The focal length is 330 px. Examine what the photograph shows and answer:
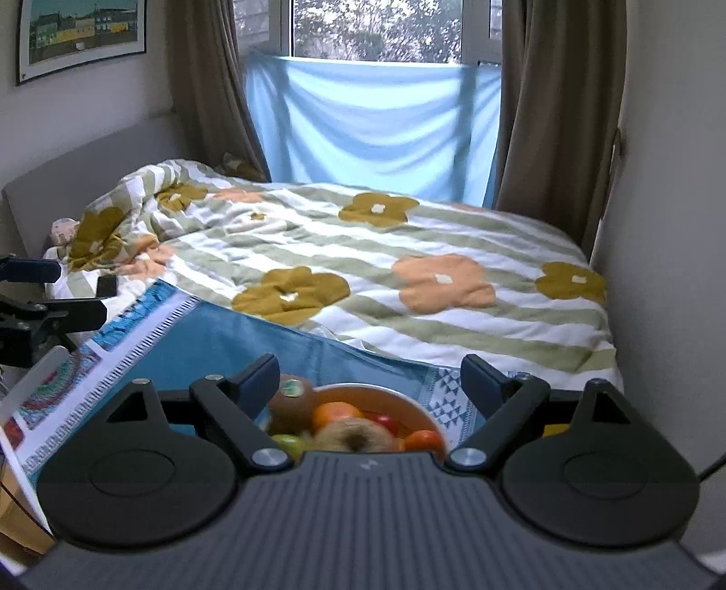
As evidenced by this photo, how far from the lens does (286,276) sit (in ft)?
3.010

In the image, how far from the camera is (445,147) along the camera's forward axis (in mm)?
1468

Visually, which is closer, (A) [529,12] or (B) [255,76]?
(A) [529,12]

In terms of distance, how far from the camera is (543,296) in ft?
2.713

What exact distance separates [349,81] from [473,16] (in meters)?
0.673

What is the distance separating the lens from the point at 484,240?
105.2cm

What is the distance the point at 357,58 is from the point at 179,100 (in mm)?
1025

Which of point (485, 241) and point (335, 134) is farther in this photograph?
point (335, 134)

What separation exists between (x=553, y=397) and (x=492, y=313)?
75.9cm

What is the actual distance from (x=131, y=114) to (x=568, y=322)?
6.575 ft

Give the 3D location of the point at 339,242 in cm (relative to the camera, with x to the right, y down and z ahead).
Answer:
(-8.8, -11.6, 106.7)

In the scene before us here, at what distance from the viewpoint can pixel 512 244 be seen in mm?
1042

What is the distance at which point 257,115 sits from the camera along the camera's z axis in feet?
5.371

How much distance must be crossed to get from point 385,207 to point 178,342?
37.25 inches

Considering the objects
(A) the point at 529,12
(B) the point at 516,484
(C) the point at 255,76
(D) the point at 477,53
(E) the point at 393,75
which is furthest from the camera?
(C) the point at 255,76

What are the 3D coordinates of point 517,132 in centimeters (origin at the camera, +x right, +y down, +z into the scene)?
(59.9, -58.2, 116.0)

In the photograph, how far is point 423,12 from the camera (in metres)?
1.153

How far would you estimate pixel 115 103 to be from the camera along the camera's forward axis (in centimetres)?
114.2

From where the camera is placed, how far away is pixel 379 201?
128.1cm

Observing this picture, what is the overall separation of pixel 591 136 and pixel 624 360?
85.9 cm

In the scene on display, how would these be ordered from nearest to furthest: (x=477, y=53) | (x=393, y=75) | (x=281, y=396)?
(x=281, y=396)
(x=477, y=53)
(x=393, y=75)

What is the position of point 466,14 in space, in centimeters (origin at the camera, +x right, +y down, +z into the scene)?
(43.4, -115.4, 109.5)

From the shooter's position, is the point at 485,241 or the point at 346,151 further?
the point at 346,151
